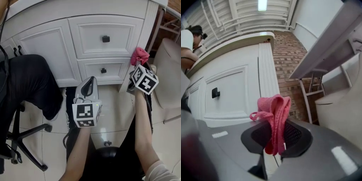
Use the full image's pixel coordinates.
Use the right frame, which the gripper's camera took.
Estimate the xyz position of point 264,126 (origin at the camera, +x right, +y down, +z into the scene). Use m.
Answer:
(-0.011, 0.053, 0.071)

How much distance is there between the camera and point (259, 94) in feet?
0.461

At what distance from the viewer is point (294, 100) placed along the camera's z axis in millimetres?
618

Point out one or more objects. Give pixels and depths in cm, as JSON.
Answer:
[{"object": "cabinet", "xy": [232, 91], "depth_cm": 14.6}, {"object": "cloth", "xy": [274, 113], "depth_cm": 8.8}]

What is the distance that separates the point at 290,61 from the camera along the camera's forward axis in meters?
0.769

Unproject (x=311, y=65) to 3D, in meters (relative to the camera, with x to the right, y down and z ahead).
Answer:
(0.328, -0.213, 0.351)

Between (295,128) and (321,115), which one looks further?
(321,115)

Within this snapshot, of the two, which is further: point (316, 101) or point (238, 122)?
point (316, 101)

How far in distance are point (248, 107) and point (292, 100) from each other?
59.0 cm

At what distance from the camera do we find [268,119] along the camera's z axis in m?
0.082

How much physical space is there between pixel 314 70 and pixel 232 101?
0.621m

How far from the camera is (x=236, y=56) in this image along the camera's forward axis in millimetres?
180

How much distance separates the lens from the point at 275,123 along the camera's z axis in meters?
0.081

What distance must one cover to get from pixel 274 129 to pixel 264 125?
26 mm

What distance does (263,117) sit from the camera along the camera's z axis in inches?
3.21

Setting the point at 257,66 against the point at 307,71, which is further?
the point at 307,71

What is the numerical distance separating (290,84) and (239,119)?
2.162 ft

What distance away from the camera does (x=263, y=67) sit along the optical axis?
16.1 centimetres
